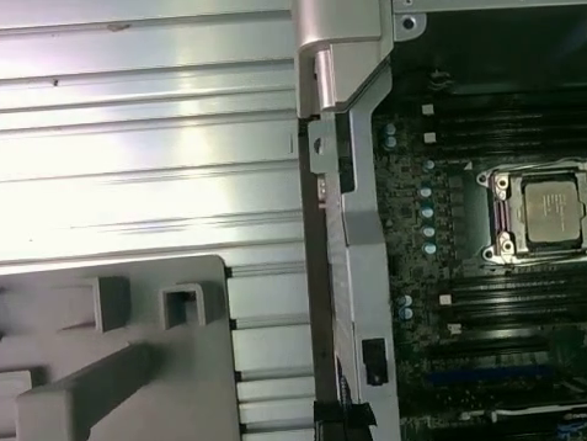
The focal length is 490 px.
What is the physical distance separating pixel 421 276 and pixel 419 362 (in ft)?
0.20

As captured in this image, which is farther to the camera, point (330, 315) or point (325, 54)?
point (330, 315)

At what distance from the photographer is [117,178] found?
1.250ft

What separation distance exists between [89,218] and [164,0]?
0.590 ft

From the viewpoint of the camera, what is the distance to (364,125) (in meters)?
0.22

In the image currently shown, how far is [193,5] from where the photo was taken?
0.39m

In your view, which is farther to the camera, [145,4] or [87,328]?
[145,4]

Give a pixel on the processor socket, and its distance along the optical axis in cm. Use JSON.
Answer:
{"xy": [551, 208], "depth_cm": 34.7}

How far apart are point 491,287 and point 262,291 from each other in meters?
0.17

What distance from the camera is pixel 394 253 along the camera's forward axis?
0.35 meters

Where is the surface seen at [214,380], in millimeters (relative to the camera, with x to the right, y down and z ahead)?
(-59, 119, 363)

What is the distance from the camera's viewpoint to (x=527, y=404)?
27.7 centimetres

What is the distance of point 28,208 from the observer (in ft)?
1.25

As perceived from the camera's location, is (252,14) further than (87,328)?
Yes

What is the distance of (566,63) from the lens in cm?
31.2

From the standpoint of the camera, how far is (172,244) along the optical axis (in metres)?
0.38

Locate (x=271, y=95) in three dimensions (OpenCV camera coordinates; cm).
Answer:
(-1.7, -9.7, 38.2)

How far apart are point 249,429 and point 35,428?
175mm

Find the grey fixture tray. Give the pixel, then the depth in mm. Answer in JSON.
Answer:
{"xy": [185, 368], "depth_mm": 363}
